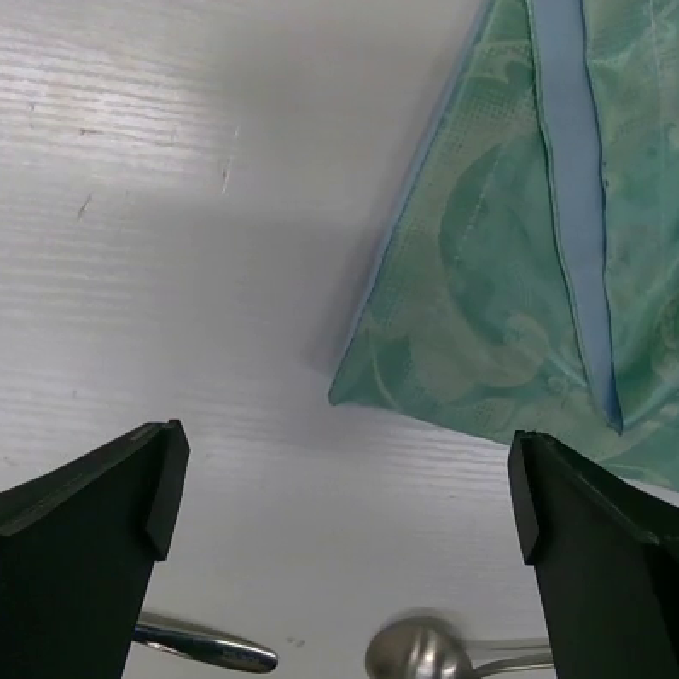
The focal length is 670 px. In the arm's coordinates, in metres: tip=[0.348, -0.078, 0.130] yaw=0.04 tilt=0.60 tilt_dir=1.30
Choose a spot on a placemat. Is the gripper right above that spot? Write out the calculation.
Placemat: at (678, 208)
Where the gripper would land: (294, 321)
Error right in the picture ≈ 0.150 m
Error up in the picture ≈ 0.042 m
Picture right, in the arm's axes = (cos(yaw), sin(yaw)) = (cos(0.04), sin(0.04)) = (0.999, 0.040)
Picture up, in the arm's axes = (-sin(yaw), cos(yaw)) = (-0.040, 0.999)
Move = error right × picture right + error up × picture up = 0.150 × (0.999, 0.040) + 0.042 × (-0.040, 0.999) = (0.148, 0.048) m
Target = tip + move = (0.348, -0.078) + (0.148, 0.048) = (0.496, -0.030) m
Distance to move = √(0.148² + 0.048²) = 0.156 m
Lined up (within 0.02 m)? 0.156 ≥ 0.02, so no
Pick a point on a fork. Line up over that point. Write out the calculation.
Fork: at (208, 645)
Where the gripper would land: (294, 321)
Error right in the picture ≈ -0.042 m
Error up in the picture ≈ -0.151 m
Picture right, in the arm's axes = (cos(yaw), sin(yaw)) = (cos(0.04), sin(0.04)) = (0.999, 0.040)
Picture up, in the arm's axes = (-sin(yaw), cos(yaw)) = (-0.040, 0.999)
Move = error right × picture right + error up × picture up = -0.042 × (0.999, 0.040) + (-0.151) × (-0.040, 0.999) = (-0.036, -0.153) m
Target = tip + move = (0.348, -0.078) + (-0.036, -0.153) = (0.312, -0.231) m
Distance to move = √((-0.036)² + (-0.153)²) = 0.157 m
Lined up before moving (within 0.02 m)? 0.157 ≥ 0.02, so no
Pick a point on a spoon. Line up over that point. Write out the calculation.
Spoon: at (413, 659)
Where the gripper would land: (294, 321)
Error right in the picture ≈ 0.052 m
Error up in the picture ≈ -0.170 m
Picture right, in the arm's axes = (cos(yaw), sin(yaw)) = (cos(0.04), sin(0.04)) = (0.999, 0.040)
Picture up, in the arm's axes = (-sin(yaw), cos(yaw)) = (-0.040, 0.999)
Move = error right × picture right + error up × picture up = 0.052 × (0.999, 0.040) + (-0.170) × (-0.040, 0.999) = (0.059, -0.168) m
Target = tip + move = (0.348, -0.078) + (0.059, -0.168) = (0.407, -0.246) m
Distance to move = √(0.059² + (-0.168)²) = 0.178 m
Lined up before moving (within 0.02 m)? 0.178 ≥ 0.02, so no
